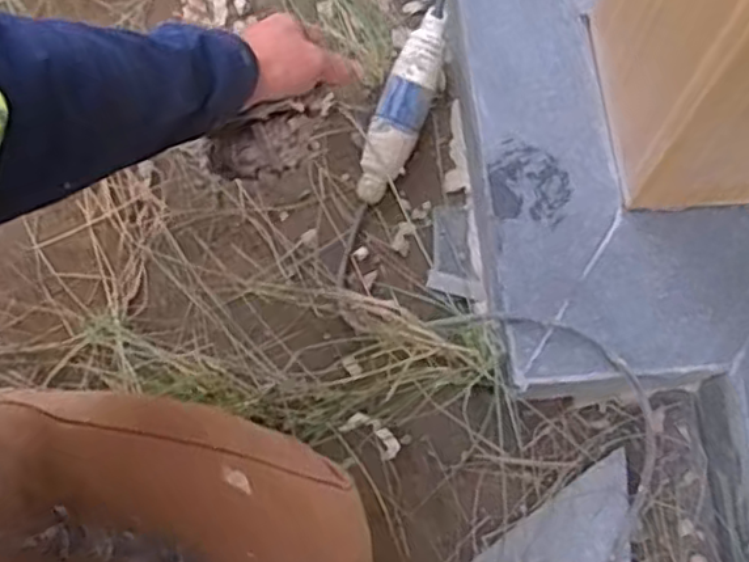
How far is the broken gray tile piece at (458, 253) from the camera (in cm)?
79.8
